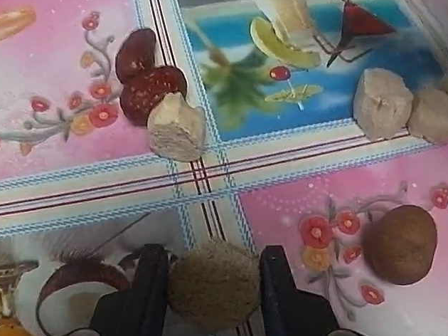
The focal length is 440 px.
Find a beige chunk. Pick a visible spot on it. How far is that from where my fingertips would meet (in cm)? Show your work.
Where the fingertips would meet: pixel (213, 258), depth ≈ 13.1 cm
Beige chunk: pixel (176, 128), depth ≈ 15.2 cm
Ahead = object depth − fingertip depth = 15.2 − 13.1 = 2.1 cm
Right of the fingertips ≈ -1.3 cm
Down from the fingertips ≈ -4.0 cm
Total distance = √(ahead² + right² + down²) = √(2.1² + (-1.3)² + (-4.0)²) = 4.7 cm
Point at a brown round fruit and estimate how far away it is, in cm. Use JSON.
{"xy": [399, 252], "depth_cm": 12.7}
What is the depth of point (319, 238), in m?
0.149
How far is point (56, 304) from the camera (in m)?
0.131
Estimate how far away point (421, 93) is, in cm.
17.4
